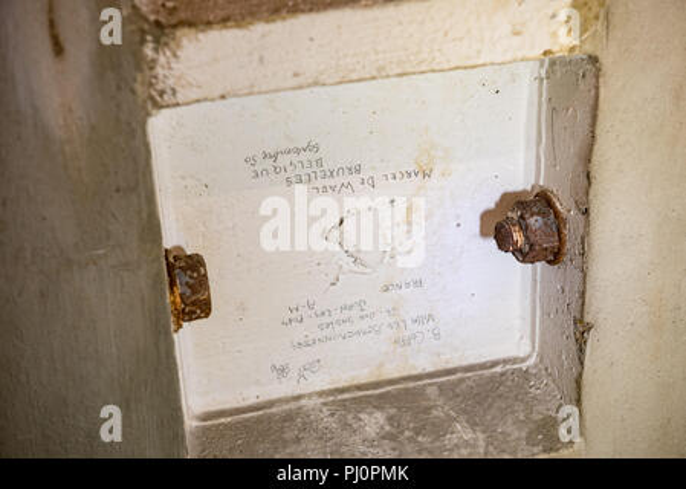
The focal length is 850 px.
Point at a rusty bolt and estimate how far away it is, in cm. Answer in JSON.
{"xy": [187, 286], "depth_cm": 45.1}
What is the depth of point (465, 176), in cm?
52.9
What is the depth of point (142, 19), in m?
0.381
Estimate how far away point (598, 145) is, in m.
0.446
